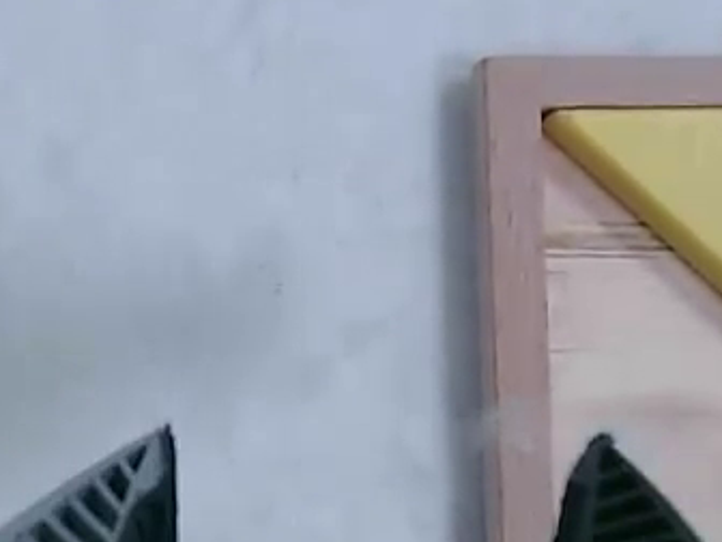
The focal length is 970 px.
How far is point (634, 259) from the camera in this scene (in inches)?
7.10

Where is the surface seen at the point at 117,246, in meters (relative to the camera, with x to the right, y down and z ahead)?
(-0.042, -0.004, 0.165)

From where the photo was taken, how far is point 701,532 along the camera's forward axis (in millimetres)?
181

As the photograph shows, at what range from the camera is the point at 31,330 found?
6.35 inches

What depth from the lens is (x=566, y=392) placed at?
0.177 metres

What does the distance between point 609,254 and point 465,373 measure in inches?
1.28

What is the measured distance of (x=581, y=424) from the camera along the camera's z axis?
6.99 inches

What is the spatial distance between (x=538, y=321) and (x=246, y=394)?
0.051 m

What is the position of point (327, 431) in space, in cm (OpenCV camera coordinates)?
(-0.6, 2.8, 17.0)

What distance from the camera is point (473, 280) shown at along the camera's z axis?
17.6 centimetres

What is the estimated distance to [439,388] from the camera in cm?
17.4

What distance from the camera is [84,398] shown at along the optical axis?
162mm

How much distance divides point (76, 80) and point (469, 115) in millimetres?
70

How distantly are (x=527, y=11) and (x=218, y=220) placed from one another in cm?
6.7

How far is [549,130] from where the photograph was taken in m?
0.178

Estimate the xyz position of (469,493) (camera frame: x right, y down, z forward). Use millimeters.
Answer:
(18, 39, 175)
